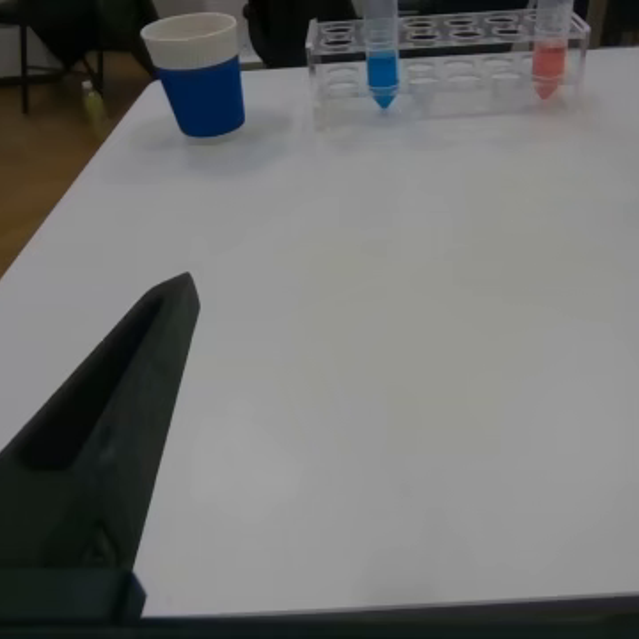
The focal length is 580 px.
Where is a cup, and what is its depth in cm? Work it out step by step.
Position in the image: (192, 41)
Opposite edges: (160, 80), (239, 71)
Apparent size = √((239 - 160)² + (80 - 71)²) = 80 px
Actual size ≈ 6.5 cm
Distance from the camera = focal length × actual size / apparent size = 580 × 6.5 / 80 = 47.1 cm
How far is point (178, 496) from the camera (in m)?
0.25
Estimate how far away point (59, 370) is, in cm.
31.1
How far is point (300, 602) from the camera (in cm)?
21.6
